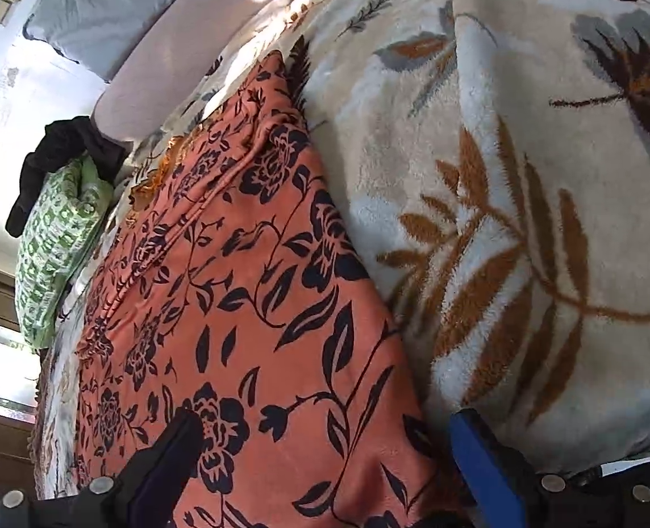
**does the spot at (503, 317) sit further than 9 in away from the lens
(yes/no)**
no

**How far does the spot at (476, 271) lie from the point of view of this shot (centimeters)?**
12.1 cm

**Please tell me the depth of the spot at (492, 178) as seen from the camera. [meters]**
0.124 m

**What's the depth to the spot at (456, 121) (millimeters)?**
171 mm

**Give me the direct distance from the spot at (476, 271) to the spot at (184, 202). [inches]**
11.4 in

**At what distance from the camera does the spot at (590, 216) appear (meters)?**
0.110 m

